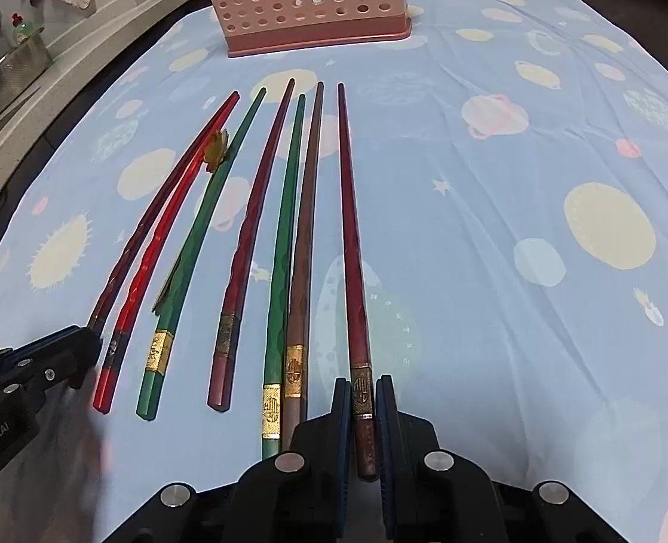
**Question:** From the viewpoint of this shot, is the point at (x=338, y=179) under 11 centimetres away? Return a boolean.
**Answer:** False

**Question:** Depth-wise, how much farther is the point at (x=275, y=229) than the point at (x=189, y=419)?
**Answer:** 4.5 centimetres.

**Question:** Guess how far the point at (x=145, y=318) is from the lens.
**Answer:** 16.2 centimetres.

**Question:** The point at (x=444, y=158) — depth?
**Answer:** 18.0 centimetres.

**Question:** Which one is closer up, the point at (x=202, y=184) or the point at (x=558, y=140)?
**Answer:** The point at (x=558, y=140).

